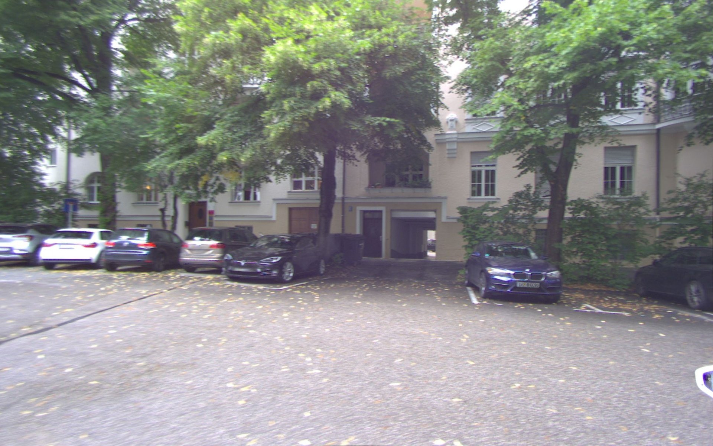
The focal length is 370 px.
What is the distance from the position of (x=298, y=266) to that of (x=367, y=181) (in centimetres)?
1048

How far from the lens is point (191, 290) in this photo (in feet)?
27.5

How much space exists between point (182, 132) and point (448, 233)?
1337cm

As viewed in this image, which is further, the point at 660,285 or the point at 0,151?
the point at 0,151

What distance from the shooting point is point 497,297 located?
27.8 ft

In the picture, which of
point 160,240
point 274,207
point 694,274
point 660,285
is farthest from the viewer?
point 274,207

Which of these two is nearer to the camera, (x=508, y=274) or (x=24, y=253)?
(x=508, y=274)

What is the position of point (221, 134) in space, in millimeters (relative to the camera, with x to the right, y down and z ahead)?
(-3456, -2200, 9209)

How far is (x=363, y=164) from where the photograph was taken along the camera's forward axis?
2065 centimetres

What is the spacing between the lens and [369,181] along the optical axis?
2245cm

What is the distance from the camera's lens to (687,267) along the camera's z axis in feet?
28.0

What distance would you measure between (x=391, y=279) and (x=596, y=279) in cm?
676

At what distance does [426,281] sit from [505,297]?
382cm

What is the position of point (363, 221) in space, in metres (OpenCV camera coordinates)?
(0.25, -0.21, 21.05)

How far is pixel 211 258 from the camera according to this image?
11816 millimetres

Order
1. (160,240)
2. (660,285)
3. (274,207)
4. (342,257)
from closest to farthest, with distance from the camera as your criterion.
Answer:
(660,285) → (160,240) → (342,257) → (274,207)

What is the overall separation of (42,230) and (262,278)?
786 centimetres

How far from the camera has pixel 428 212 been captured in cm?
1989

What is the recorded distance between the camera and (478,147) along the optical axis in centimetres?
1918

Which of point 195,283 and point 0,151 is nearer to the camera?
point 195,283

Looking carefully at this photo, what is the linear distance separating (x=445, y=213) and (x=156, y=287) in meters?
14.5

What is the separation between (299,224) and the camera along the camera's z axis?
2174 cm

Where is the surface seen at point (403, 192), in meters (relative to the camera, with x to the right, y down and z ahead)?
(2.43, -1.74, 20.00)
